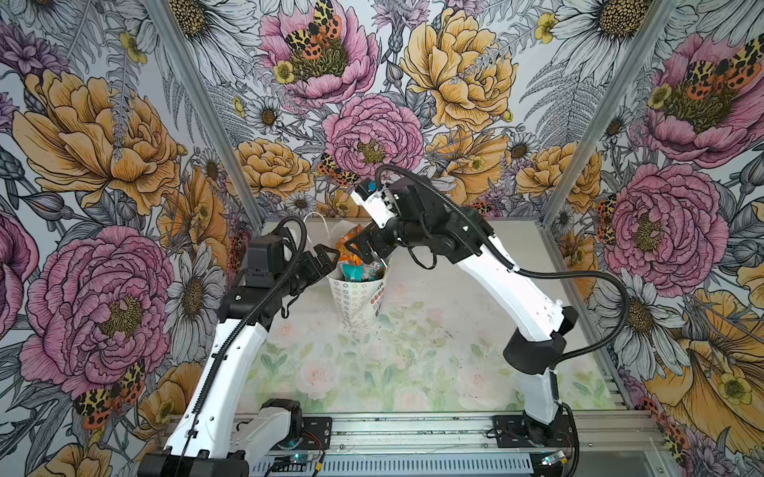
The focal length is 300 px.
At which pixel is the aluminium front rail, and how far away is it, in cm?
(352, 433), 76.9 cm
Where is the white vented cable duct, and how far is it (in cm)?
(487, 466), 71.8 cm
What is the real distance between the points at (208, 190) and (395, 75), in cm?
66.6
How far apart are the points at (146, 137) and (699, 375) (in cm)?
135.7
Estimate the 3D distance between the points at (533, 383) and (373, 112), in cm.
83.5
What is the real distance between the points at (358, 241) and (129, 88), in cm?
61.2
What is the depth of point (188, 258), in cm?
85.0
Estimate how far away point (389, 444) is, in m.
0.74
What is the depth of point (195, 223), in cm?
88.7
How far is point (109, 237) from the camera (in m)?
0.61
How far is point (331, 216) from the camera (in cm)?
129.0
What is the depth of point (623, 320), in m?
0.49
